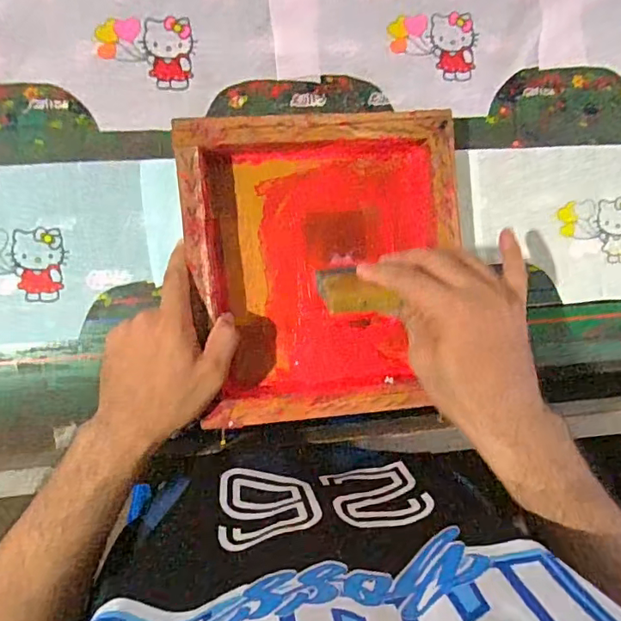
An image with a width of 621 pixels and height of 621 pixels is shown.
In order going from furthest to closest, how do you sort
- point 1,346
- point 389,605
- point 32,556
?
point 1,346
point 32,556
point 389,605

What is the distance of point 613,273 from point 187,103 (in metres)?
0.452

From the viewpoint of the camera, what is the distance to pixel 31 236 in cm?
45.2

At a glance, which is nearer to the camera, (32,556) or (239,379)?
(32,556)

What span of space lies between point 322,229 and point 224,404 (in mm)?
185

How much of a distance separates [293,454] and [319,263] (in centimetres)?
17.9

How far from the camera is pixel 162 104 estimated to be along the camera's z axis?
1.526 ft

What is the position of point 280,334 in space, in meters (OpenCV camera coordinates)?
(-0.028, 0.022, 0.477)

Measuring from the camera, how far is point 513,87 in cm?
50.3

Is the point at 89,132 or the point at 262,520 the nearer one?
the point at 262,520

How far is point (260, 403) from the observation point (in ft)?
1.421

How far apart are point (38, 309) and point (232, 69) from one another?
28.3 cm

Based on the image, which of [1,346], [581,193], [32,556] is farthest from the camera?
[581,193]

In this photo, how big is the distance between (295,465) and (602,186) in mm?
412

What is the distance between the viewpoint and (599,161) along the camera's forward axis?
508 millimetres

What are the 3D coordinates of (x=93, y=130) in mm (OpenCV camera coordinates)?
(-197, -163, 458)

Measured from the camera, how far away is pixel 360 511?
34.5 centimetres

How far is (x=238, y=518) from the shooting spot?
1.138 ft

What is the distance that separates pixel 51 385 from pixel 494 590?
0.390 meters

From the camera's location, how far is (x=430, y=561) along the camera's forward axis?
280 millimetres

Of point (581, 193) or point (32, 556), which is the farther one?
point (581, 193)

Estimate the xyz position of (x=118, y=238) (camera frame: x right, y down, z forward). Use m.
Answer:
(-0.175, -0.065, 0.461)

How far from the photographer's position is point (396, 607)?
0.256 m
